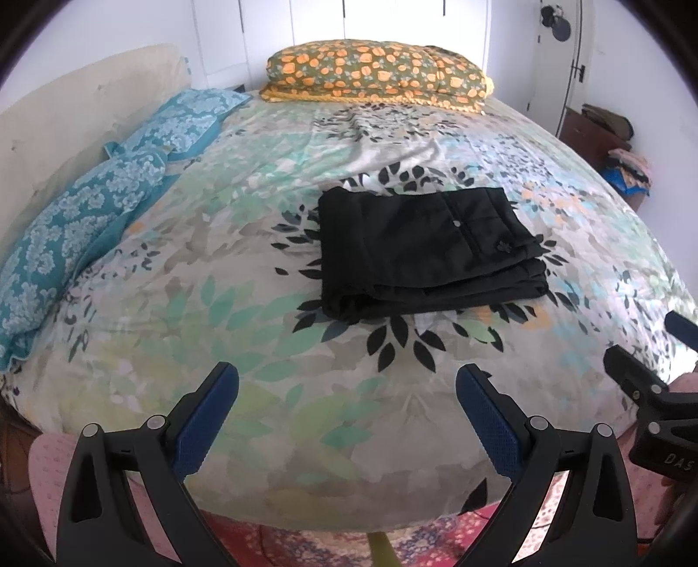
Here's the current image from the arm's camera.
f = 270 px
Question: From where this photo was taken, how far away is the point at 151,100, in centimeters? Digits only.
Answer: 77.1

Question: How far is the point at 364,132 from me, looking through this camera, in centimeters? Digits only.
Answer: 67.4

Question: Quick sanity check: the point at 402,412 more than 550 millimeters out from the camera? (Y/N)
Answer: N

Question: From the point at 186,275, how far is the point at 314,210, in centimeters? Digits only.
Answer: 24.6

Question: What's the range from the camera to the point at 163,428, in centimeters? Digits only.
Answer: 5.9

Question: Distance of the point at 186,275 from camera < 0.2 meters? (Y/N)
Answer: N

